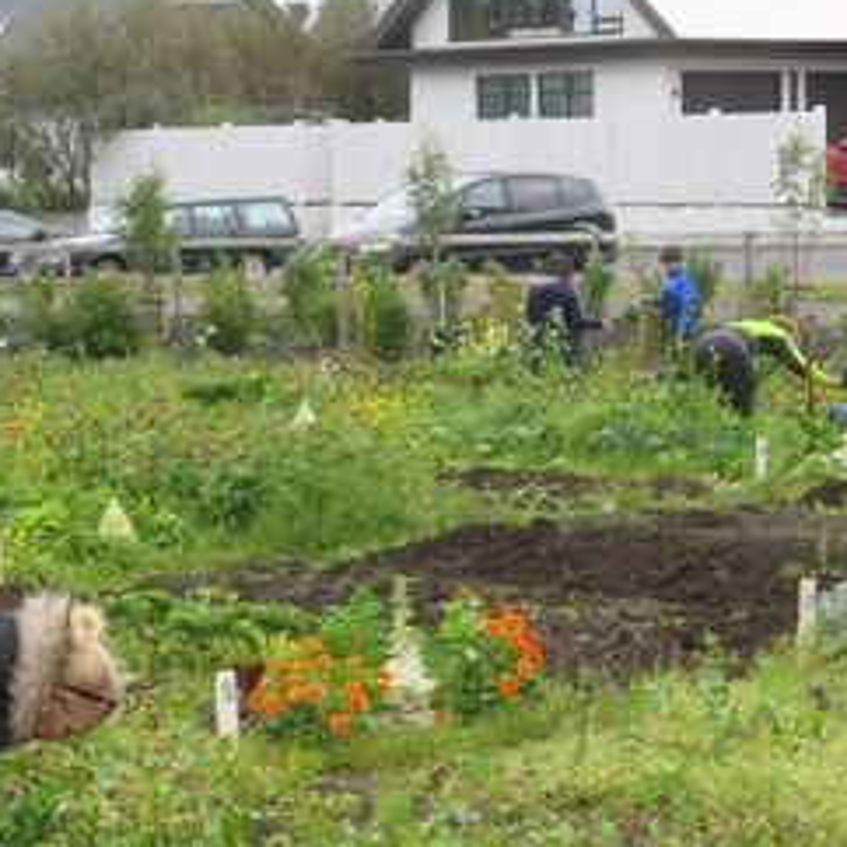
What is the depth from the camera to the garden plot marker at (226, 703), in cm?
1137.5
